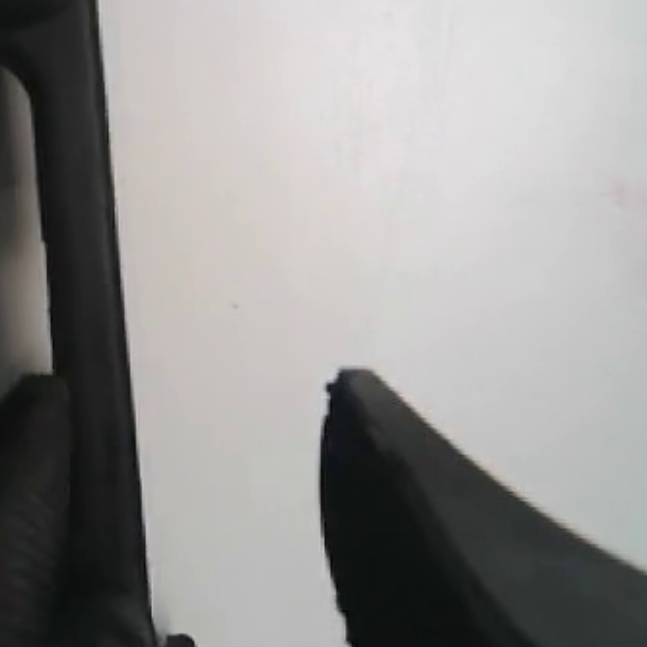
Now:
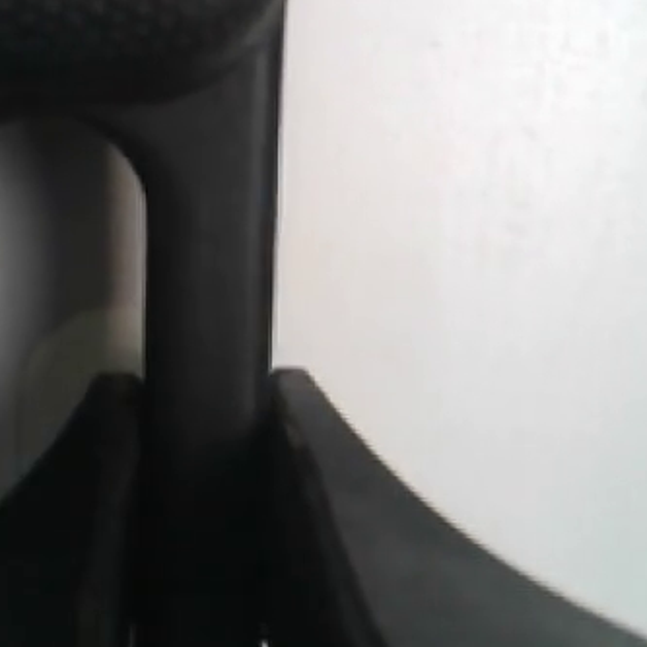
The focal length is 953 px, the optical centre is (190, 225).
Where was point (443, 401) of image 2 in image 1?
[325, 249]
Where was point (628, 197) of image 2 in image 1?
[421, 111]
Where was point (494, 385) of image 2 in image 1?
[355, 236]
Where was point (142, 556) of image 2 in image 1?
on the gripper
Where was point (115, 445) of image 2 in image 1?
on the gripper
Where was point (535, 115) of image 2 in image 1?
[359, 65]
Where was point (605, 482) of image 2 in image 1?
[430, 292]
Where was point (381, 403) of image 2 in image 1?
[287, 253]
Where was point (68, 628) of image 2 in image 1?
on the gripper
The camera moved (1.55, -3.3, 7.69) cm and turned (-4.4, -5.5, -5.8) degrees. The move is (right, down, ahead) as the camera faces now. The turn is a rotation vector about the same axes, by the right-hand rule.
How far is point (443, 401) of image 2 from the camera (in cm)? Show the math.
In image 1: (325, 249)
Lens distortion: small
With the camera's turn undone = (325, 249) rotated by (4.4, 5.5, 5.8) degrees = (420, 194)
Parallax in y = 194 − 401 = -207 px
Pixels from centre = 194 − 225 = -31 px
Depth = (focal length × move down − pixels from centre × move ahead) / parallax = (953 × (-3.3) − (-31) × 7.69) / (-207) = (-3144.9 − (-238.39)) / (-207) = -2906.51 / (-207) = 14.0 cm
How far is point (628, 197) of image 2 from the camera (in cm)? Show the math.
In image 1: (421, 111)
Lens distortion: small
With the camera's turn undone = (421, 111) rotated by (4.4, 5.5, 5.8) degrees = (538, 61)
Parallax in y = 61 − 197 = -136 px
Pixels from centre = 61 − 225 = -164 px
Depth = (focal length × move down − pixels from centre × move ahead) / parallax = (953 × (-3.3) − (-164) × 7.69) / (-136) = (-3144.9 − (-1261.16)) / (-136) = -1883.74 / (-136) = 13.9 cm
